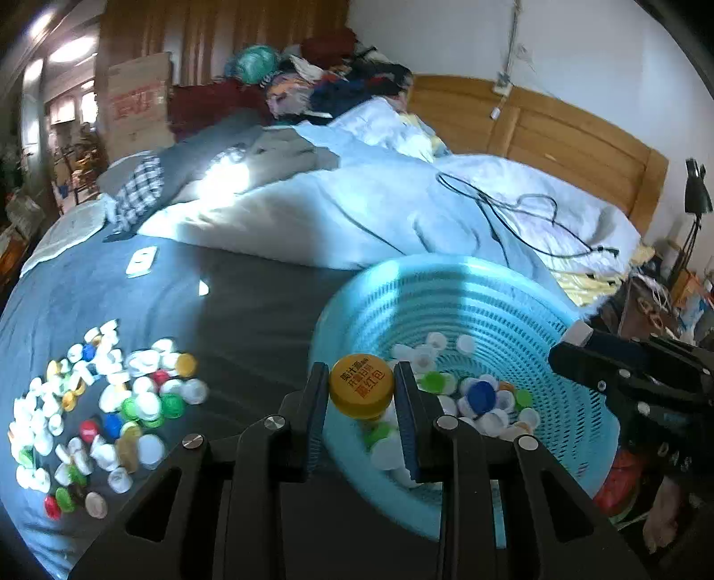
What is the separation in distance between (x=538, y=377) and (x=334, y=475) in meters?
0.310

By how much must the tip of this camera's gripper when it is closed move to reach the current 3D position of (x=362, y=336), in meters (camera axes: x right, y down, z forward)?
(0.006, 0.006, 0.187)

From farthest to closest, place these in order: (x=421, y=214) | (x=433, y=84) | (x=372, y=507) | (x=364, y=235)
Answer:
(x=433, y=84) → (x=364, y=235) → (x=421, y=214) → (x=372, y=507)

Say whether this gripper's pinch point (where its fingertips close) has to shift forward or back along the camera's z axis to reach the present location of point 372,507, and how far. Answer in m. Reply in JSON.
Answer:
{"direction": "forward", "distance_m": 0.081}

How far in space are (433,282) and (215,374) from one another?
31.6cm

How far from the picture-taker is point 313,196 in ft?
1.927

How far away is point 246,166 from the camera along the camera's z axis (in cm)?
65.8

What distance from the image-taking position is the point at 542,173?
0.681m

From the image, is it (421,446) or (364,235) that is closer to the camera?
(421,446)

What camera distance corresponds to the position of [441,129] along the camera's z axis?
1.170 metres

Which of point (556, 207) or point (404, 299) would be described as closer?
point (404, 299)

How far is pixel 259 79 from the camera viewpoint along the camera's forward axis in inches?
47.19

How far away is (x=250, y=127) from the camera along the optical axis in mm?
812

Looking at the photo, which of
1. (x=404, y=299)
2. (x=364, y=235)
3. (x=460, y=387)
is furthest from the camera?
(x=364, y=235)

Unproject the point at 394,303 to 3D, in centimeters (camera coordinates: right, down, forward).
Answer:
(4.8, 0.2, 35.2)

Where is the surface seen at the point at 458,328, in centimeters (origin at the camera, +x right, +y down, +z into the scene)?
(15.2, 4.0, 39.4)

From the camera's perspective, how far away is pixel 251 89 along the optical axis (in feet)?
3.861

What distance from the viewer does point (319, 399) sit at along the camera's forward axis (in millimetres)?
95

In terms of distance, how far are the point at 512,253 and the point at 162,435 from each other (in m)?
0.613

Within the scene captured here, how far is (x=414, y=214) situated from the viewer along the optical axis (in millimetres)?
468

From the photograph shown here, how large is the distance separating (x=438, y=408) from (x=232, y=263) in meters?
0.502

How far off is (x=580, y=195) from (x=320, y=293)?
82.3 cm

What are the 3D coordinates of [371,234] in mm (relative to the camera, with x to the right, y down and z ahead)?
(26, -130, 515)

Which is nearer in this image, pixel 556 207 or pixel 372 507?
pixel 372 507

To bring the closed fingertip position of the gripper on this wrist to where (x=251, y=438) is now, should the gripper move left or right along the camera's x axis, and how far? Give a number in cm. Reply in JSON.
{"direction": "left", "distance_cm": 3.1}

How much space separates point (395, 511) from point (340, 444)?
62 millimetres

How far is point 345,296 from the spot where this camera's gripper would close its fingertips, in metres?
0.163
